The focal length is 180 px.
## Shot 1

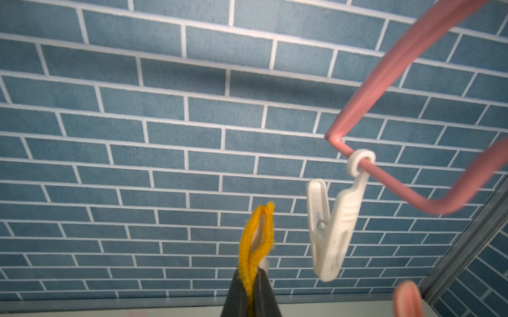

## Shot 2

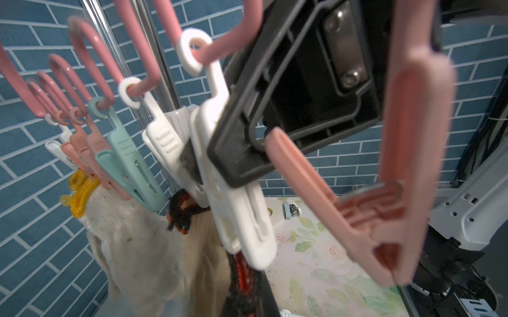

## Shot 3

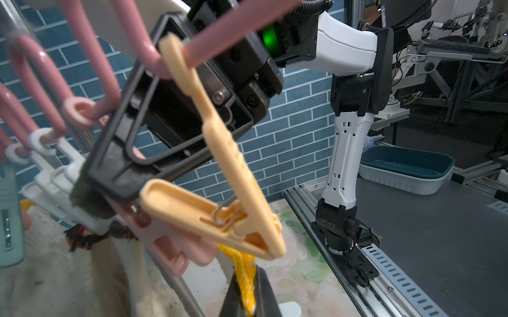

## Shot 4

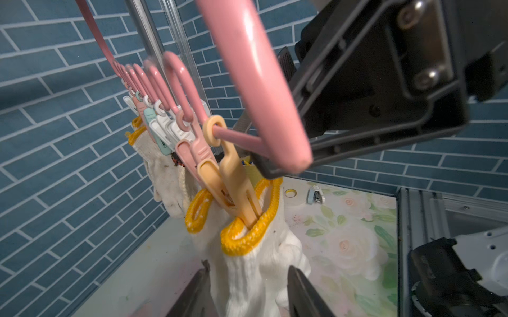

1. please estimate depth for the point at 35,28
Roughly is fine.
Around 15 inches.
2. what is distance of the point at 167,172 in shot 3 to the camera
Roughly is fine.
Close to 3 inches.
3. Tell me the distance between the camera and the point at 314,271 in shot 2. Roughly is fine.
Close to 17 inches.
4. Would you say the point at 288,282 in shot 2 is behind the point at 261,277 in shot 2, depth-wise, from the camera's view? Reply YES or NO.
YES
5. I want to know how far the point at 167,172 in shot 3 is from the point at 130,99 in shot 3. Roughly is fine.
It's about 1 inch.
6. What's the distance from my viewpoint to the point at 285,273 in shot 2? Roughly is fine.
17 inches, roughly.
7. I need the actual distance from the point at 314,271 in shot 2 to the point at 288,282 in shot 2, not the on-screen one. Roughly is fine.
Best guess: 3 inches.
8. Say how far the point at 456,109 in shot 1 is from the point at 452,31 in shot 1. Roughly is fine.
Somewhere around 5 inches.
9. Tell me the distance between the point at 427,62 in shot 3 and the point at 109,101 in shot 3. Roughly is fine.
They're about 31 inches apart.
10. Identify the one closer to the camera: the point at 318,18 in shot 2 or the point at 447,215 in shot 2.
It's the point at 318,18 in shot 2.
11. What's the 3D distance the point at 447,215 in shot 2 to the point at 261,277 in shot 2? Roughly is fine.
approx 16 inches
